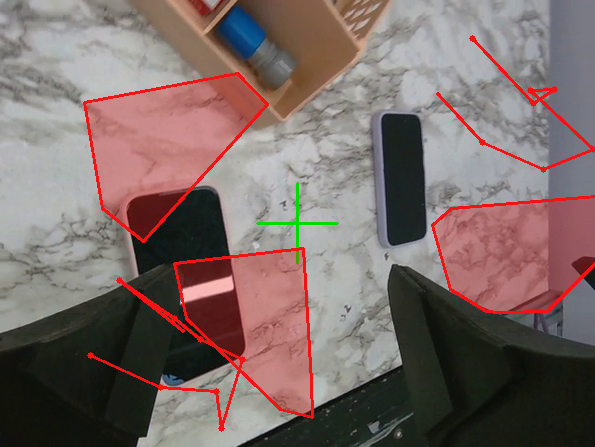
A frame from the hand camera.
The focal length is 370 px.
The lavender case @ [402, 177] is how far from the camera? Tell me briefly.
413 millimeters from the camera.
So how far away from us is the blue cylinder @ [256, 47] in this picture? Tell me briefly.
Somewhere near 282 millimeters.
